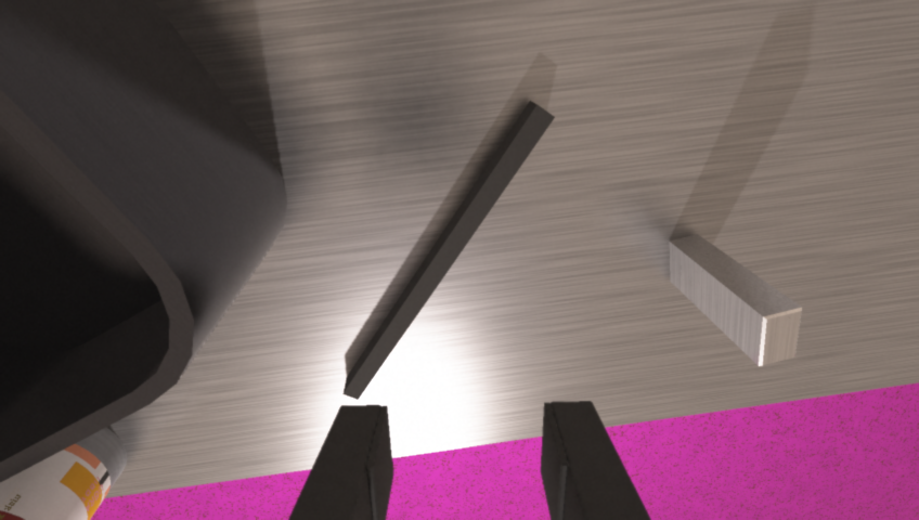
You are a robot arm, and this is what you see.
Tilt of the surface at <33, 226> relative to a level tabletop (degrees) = 0
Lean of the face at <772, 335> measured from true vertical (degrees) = 90
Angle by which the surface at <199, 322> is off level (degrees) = 90
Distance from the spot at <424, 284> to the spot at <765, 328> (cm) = 13
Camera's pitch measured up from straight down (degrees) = 27
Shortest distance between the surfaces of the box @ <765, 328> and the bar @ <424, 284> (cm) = 9
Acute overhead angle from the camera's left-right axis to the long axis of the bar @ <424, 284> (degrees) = 57
